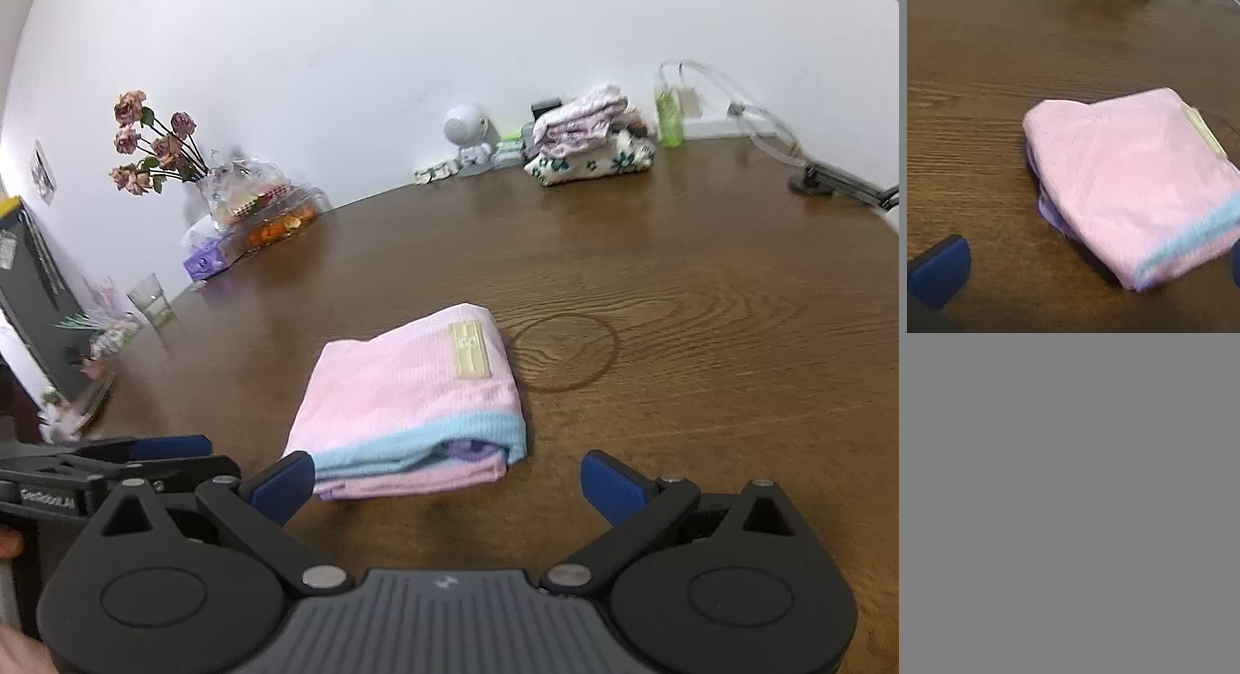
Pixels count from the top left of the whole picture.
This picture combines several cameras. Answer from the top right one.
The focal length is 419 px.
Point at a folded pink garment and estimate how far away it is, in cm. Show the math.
Location: (1137, 180)
Edges: (1071, 100), (1199, 266)
Size in pixels = √((1199 - 1071)² + (266 - 100)²) = 210 px
Physical size ≈ 12.1 cm
Depth = focal length × physical size / size in pixels = 419 × 12.1 / 210 = 24.1 cm
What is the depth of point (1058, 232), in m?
0.219
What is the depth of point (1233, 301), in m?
0.218
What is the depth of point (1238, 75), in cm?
46.1
